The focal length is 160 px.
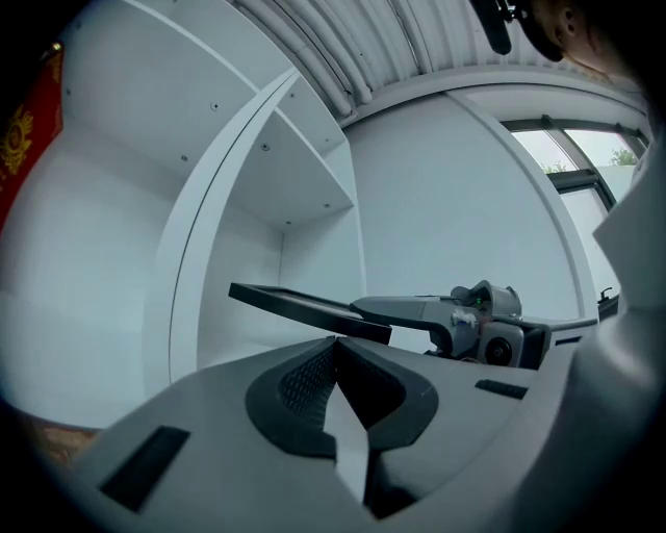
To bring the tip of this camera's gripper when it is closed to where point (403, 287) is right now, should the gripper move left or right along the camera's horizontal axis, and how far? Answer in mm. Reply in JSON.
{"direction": "right", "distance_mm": 261}

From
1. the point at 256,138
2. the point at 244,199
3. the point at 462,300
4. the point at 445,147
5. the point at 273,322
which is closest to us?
the point at 462,300

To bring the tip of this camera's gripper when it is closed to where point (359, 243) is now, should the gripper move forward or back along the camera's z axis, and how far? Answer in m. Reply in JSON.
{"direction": "forward", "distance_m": 0.239}

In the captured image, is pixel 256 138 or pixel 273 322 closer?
pixel 256 138

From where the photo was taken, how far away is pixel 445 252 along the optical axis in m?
0.535

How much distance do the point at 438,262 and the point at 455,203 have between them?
0.939 feet

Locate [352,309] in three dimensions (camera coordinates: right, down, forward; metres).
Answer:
(0.016, 0.040, 0.136)

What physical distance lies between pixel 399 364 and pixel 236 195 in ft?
1.352

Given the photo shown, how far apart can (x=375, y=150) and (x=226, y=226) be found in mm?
1016

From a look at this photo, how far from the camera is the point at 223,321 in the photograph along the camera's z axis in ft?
0.931

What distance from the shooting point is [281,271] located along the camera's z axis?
1.463 ft

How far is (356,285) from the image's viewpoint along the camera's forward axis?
0.314 m

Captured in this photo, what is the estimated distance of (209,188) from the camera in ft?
0.295

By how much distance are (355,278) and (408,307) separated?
0.666ft

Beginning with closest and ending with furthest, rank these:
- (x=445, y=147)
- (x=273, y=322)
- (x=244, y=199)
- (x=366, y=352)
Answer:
(x=366, y=352) < (x=244, y=199) < (x=273, y=322) < (x=445, y=147)

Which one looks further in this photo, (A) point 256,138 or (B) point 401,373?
(A) point 256,138

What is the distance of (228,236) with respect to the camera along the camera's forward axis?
32.8 centimetres

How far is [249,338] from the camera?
323mm

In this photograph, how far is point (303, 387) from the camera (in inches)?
2.71

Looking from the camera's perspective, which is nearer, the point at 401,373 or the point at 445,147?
the point at 401,373

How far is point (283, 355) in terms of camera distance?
77 millimetres

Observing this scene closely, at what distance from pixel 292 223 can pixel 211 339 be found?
0.355 metres

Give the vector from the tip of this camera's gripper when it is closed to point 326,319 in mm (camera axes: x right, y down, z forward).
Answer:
(-15, -11, 7)

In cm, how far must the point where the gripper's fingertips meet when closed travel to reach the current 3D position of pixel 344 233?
28.5

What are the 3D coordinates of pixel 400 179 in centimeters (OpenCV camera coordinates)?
(34.3, -44.5, 73.2)

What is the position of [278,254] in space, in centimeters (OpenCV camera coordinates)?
(-16.9, -2.9, 45.5)

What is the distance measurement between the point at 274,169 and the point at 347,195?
0.167 metres
